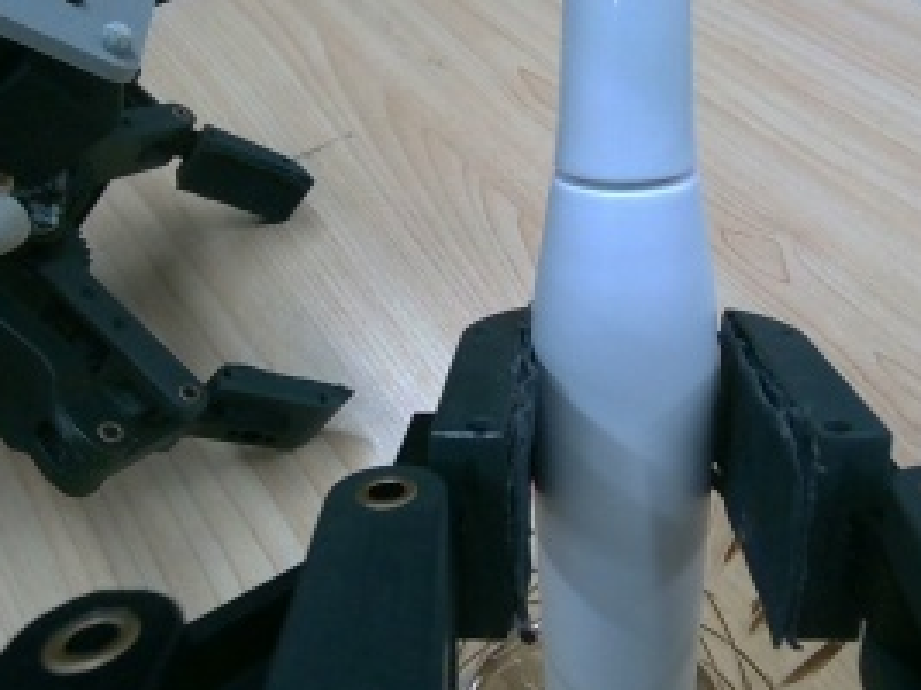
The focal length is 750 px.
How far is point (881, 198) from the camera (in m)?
0.28
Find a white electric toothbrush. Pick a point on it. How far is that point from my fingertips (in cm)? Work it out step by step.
Where the fingertips would meet: pixel (623, 367), depth ≈ 11.2 cm
White electric toothbrush: pixel (622, 319), depth ≈ 8.5 cm
Ahead = object depth - fingertip depth = 8.5 - 11.2 = -2.7 cm
Right of the fingertips ≈ -0.2 cm
Down from the fingertips ≈ -0.7 cm
Straight-line distance = √(ahead² + right² + down²) = √((-2.7)² + (-0.2)² + (-0.7)²) = 2.8 cm
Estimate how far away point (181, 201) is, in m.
0.28
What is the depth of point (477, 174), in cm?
29.0
